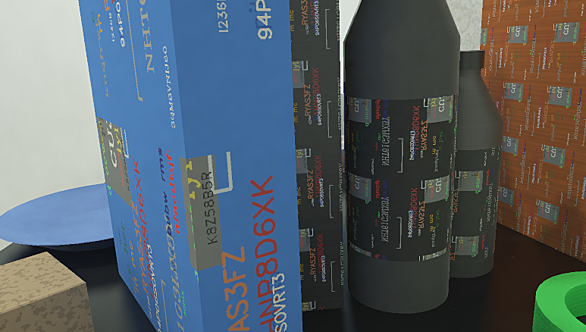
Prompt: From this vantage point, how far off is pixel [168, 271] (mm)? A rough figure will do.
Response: ~269 mm

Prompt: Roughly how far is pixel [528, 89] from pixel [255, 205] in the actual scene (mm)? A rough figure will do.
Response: ~314 mm

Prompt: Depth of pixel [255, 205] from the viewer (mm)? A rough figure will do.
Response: ~236 mm

